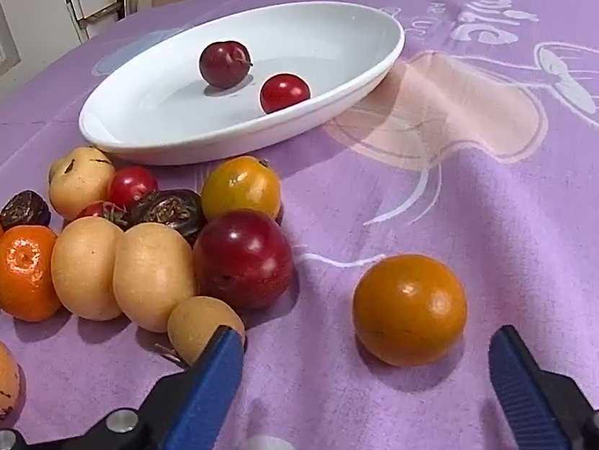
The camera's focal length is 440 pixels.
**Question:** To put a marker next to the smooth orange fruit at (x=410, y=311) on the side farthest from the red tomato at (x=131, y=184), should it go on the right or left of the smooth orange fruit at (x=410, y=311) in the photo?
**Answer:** right

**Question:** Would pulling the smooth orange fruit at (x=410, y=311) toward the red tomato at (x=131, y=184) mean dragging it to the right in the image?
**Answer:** no

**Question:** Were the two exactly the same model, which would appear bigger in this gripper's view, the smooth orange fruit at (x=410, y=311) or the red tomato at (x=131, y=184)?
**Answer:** the smooth orange fruit

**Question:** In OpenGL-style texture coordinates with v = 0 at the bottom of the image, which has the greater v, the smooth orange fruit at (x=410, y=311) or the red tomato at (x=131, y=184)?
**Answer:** the red tomato

